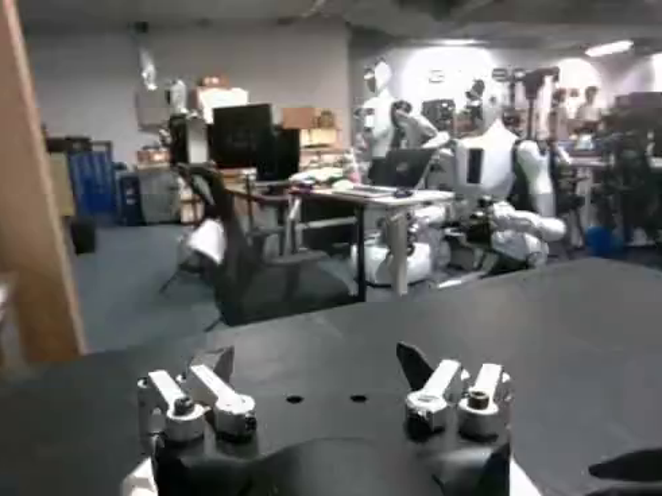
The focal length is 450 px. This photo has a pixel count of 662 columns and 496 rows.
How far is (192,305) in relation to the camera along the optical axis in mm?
3116

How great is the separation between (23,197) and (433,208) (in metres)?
1.91

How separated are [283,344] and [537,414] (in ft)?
0.99

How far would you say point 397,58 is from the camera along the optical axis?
6.17 meters

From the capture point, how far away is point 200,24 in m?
5.99

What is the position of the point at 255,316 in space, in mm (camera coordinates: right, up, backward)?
(-298, -266, -1724)

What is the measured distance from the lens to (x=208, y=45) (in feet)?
19.82

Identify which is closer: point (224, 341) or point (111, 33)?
point (224, 341)

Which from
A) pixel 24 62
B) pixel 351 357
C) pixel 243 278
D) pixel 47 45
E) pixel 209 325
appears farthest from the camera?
pixel 47 45

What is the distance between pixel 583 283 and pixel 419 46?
20.076 feet

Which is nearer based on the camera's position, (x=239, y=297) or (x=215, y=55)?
(x=239, y=297)

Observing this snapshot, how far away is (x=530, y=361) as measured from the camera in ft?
1.73

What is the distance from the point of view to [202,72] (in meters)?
6.12

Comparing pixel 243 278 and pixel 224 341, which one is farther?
pixel 243 278

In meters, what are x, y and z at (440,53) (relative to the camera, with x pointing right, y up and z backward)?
(1.469, 2.648, -6.170)

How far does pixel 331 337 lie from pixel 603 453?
0.32 m

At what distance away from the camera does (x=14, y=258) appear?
113.7 centimetres

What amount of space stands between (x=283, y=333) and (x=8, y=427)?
0.33 m

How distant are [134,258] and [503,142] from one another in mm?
3720

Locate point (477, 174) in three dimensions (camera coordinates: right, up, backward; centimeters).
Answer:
(68.7, 34.6, -216.0)

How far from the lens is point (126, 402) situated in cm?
47.0

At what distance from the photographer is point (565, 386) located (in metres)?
0.47

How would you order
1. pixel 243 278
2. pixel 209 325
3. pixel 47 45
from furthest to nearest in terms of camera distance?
pixel 47 45 > pixel 209 325 > pixel 243 278
